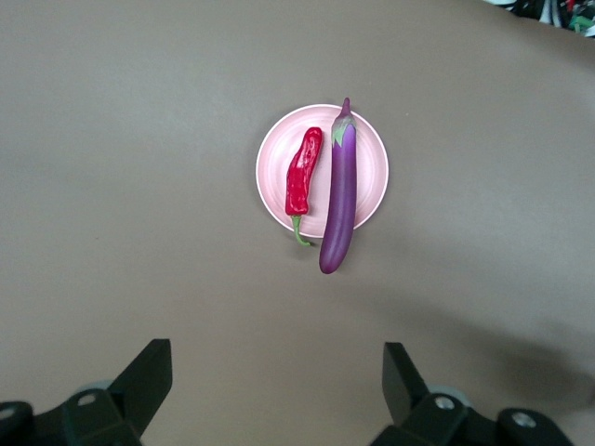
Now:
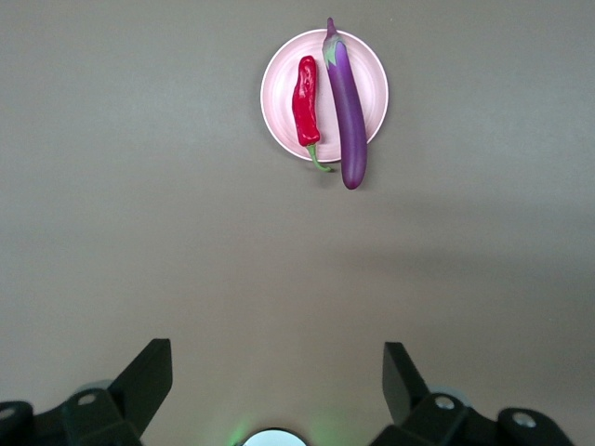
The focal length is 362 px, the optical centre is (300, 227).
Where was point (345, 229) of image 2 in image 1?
[309, 306]
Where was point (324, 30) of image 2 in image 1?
[339, 107]
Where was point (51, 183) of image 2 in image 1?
[13, 177]
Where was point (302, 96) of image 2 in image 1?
[300, 166]
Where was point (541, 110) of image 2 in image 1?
[529, 240]
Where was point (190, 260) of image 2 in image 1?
[140, 296]
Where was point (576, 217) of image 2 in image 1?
[539, 353]
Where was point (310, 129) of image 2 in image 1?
[299, 201]
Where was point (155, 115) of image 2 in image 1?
[145, 140]
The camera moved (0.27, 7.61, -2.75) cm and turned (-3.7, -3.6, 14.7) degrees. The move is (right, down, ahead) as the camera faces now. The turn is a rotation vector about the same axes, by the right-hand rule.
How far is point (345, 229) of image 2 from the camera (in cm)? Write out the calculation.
In image 1: (309, 306)
Lens distortion: small
With the camera's turn undone = (309, 306) rotated by (3.7, 3.6, -14.7) degrees = (348, 275)
Disparity in y = 275 - 229 = 46 px
Pixels from centre = 275 - 227 = 48 px
Depth = (focal length · move down - pixels from centre · move ahead) / disparity = (362 · 7.61 - 48 · (-2.75)) / 46 = (2754.82 - (-132)) / 46 = 2886.82 / 46 = 62.8 cm
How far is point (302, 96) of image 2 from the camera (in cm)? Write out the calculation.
In image 1: (300, 166)
Lens distortion: small
With the camera's turn undone = (300, 166) rotated by (3.7, 3.6, -14.7) degrees = (304, 141)
Disparity in y = 141 - 96 = 45 px
Pixels from centre = 141 - 227 = -86 px
Depth = (focal length · move down - pixels from centre · move ahead) / disparity = (362 · 7.61 - (-86) · (-2.75)) / 45 = (2754.82 - 236.5) / 45 = 2518.32 / 45 = 56.0 cm
